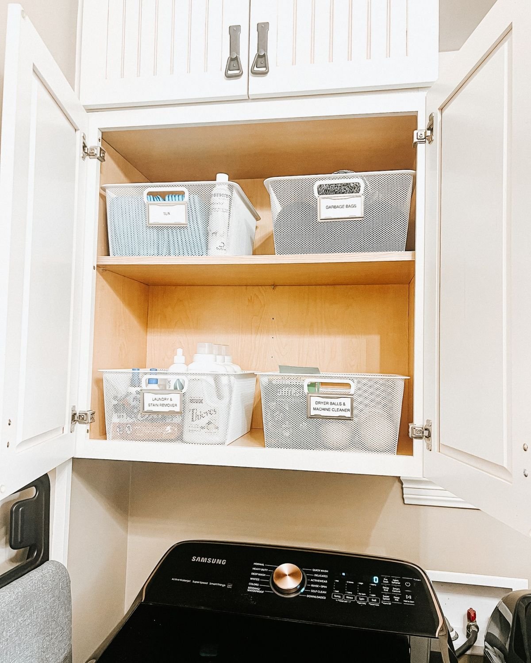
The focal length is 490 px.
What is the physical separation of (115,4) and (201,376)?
790 mm

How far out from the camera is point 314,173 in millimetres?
1267

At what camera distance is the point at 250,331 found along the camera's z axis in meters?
1.32

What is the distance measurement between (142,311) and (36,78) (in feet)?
2.17

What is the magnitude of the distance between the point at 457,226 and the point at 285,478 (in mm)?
807

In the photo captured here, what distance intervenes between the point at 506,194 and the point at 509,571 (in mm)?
971

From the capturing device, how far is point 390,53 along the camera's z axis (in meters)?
0.93

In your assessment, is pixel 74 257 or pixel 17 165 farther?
pixel 74 257

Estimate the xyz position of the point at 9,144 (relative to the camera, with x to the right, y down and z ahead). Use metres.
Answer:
(-0.36, -0.26, 0.68)

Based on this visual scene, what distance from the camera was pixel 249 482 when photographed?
4.34 ft

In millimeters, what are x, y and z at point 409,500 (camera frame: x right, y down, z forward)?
(363, 428, 1238)

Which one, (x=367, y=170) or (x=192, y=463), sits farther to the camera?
(x=367, y=170)

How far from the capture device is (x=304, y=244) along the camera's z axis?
101 cm

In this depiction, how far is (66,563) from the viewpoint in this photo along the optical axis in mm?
1022

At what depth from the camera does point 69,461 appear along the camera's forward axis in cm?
104

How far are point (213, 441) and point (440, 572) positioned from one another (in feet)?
2.25

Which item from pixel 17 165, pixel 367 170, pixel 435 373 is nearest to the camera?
pixel 17 165

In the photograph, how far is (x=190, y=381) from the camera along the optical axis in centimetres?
97

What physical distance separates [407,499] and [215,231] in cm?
81

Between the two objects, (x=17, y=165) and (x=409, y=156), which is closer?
(x=17, y=165)

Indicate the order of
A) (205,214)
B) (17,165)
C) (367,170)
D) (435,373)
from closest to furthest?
1. (17,165)
2. (435,373)
3. (205,214)
4. (367,170)

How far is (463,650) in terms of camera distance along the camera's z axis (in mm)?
1145

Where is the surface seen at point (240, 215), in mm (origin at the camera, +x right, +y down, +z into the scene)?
(-56, -255, 1082)
